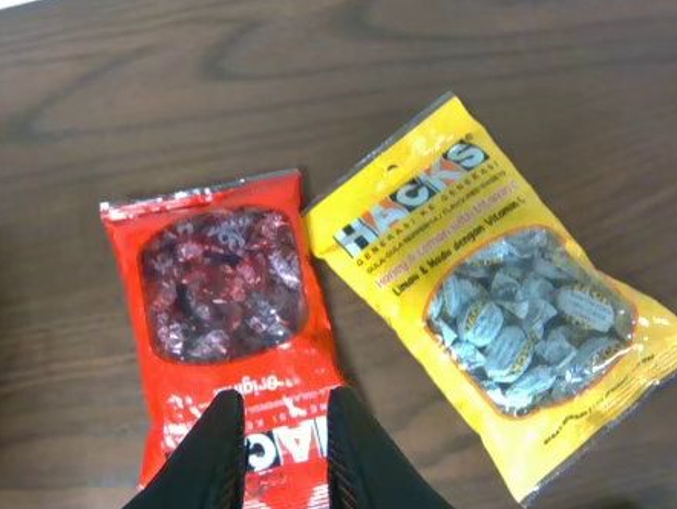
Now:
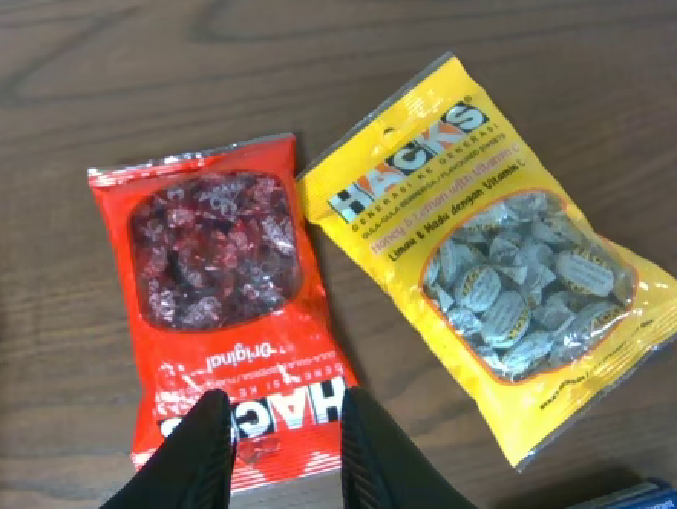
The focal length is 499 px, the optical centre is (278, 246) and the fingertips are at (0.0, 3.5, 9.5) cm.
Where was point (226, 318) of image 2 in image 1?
[233, 351]
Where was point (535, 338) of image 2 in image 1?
[537, 372]
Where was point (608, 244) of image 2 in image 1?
[608, 280]
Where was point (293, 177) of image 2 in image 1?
[299, 212]
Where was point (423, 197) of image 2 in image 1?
[426, 233]
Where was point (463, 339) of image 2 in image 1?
[466, 373]
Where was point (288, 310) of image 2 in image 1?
[294, 343]
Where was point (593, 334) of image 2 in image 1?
[595, 370]
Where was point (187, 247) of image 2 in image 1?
[196, 281]
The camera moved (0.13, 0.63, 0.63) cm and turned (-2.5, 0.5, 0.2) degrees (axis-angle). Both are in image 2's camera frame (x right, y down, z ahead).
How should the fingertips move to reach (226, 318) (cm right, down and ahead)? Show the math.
Match in image 1: (233, 351)
Lens distortion: small
Without the rotation = (233, 351) rotated by (2.5, -0.5, -0.2) degrees = (229, 329)
Shift in y = 329 − 318 = 11 px
Pixels from centre = 329 − 246 = 83 px
Depth = (focal length × move down − pixels from centre × move ahead) / shift = (499 × 0.63 − 83 × 0.63) / 11 = (314.37 − 52.29) / 11 = 262.08 / 11 = 23.8 cm
Right of the camera = (x − centre x) × depth / focal length = (226 − 278) × 23.8 / 499 = -2.5 cm
Down from the camera = (y − centre y) × depth / focal length = (318 − 246) × 23.8 / 499 = 3.4 cm
From the fingertips = (right, down, depth) − fingertips = (-2.5, 3.4, 23.8) − (0.0, 3.5, 9.5) = (-2.5, -0.1, 14.3) cm
If I closed now, would that point be between the fingertips? no
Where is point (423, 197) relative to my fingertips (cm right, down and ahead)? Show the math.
Match in image 1: (426, 233)
Lens distortion: small, but the point shifts too little to triangulate reliably
Depth by eye ≈ 23.9 cm
Right of the camera = (x − centre x) × depth / focal length = (423 − 278) × 23.9 / 499 = 6.9 cm
Down from the camera = (y − centre y) × depth / focal length = (197 − 246) × 23.9 / 499 = -2.3 cm
From the fingertips = (right, down, depth) − fingertips = (6.9, -2.3, 23.9) − (0.0, 3.5, 9.5) = (6.9, -5.8, 14.4) cm
If I closed now, would that point be between the fingertips? no
